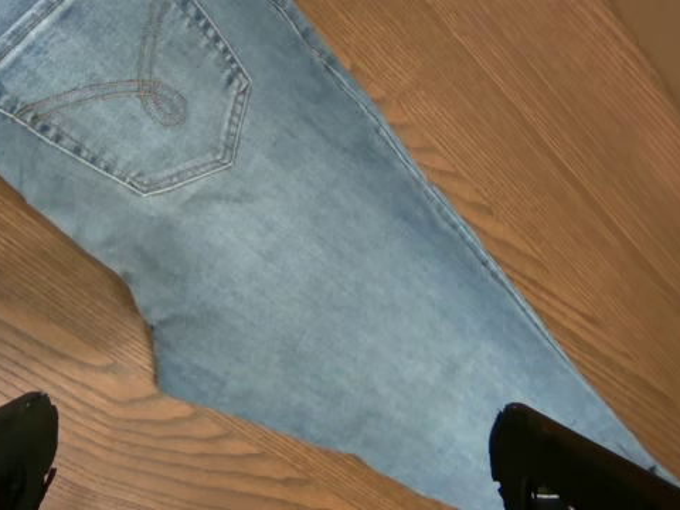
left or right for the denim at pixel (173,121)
Going by the photo, left.

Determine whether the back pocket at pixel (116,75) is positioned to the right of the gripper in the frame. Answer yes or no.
no

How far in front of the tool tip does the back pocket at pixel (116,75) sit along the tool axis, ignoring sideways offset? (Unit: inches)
Roughly 9.8 inches ahead of the tips.

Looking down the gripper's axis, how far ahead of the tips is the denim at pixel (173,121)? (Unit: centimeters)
Looks like 25.2 centimeters.

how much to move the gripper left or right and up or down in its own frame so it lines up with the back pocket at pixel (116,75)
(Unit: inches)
It's 4.2 inches left and 1.9 inches up in the gripper's frame.

